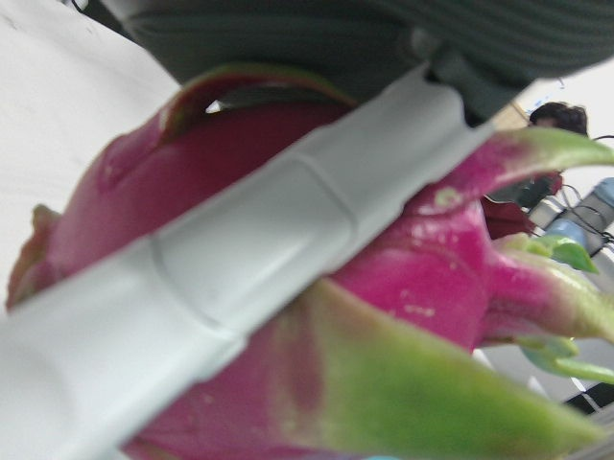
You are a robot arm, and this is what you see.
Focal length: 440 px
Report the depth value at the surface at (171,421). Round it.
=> 4 in.
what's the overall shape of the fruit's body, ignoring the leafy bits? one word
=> Oval
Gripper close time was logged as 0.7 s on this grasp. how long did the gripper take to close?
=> 0.7 s
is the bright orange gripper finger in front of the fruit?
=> The finger in front of the fruit is white, not orange.
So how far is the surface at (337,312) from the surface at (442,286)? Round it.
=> 1 in.
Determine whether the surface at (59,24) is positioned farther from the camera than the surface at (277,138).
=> Yep.
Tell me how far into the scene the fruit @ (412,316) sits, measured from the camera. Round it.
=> 3 in.
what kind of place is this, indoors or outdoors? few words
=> Indoors, in a room
